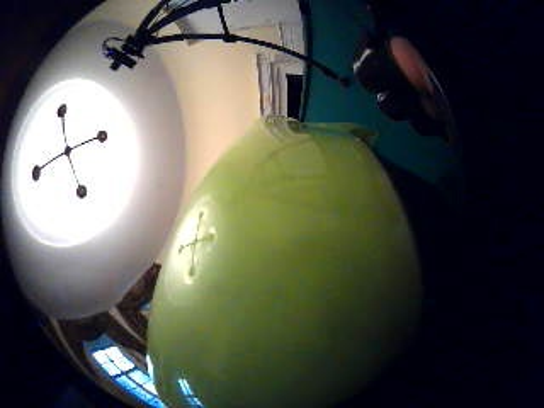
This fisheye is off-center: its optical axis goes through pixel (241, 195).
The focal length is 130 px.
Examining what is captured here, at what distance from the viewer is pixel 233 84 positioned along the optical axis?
7.244 feet
